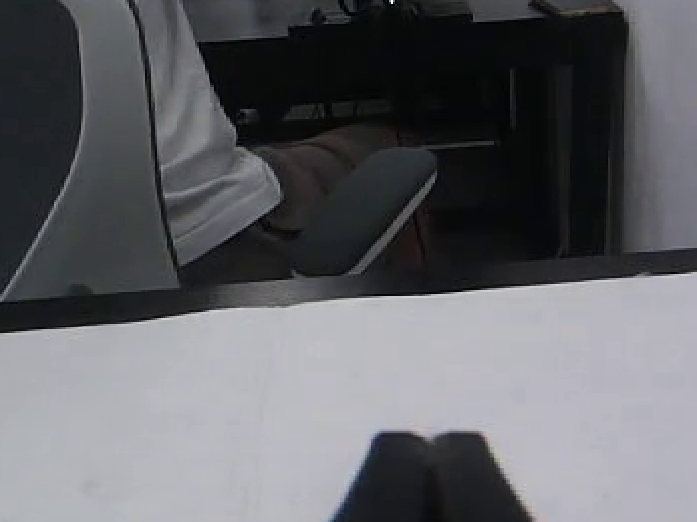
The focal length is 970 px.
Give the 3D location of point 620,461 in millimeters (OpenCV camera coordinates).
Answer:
(123, 91, 434)

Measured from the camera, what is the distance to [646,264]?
60.6cm

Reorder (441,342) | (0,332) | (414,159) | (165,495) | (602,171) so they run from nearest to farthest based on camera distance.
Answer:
(165,495) → (441,342) → (0,332) → (414,159) → (602,171)

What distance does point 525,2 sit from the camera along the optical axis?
4.739 ft

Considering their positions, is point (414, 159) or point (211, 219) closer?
point (211, 219)

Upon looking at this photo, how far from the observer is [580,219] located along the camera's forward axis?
4.950ft

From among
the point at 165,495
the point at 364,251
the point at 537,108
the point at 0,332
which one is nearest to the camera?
the point at 165,495

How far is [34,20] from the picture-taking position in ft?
2.335

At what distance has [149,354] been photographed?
56.7cm

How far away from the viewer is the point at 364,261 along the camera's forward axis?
94.6 cm

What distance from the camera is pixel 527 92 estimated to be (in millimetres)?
1702

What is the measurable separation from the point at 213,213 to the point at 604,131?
0.752 metres

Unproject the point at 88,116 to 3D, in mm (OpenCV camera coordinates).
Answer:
(-197, -111, 759)

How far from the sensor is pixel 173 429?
495mm

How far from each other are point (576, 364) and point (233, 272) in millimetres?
466

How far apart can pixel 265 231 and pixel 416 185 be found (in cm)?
17.6

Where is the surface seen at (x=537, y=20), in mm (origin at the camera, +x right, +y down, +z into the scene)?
(269, -343, 1358)

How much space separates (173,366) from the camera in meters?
0.553

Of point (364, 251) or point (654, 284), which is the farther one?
point (364, 251)

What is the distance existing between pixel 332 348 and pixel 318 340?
14 mm

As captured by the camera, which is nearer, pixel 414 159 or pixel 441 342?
pixel 441 342

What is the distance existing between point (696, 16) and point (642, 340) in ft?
2.009

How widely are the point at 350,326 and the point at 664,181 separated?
0.756 meters
